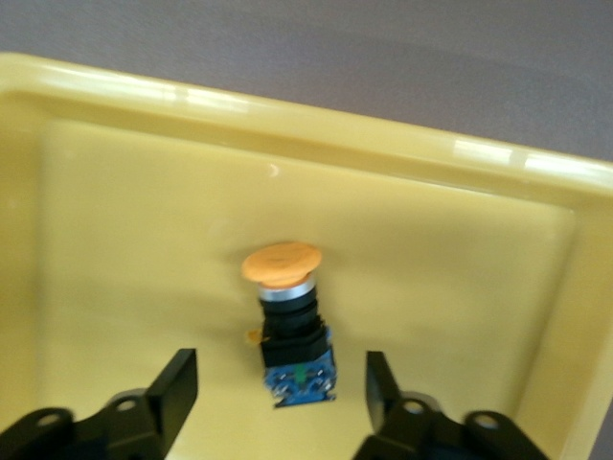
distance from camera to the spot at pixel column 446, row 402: 22cm.
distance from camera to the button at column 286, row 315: 18cm.
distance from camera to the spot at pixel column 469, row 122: 19cm.
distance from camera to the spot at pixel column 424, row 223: 20cm.
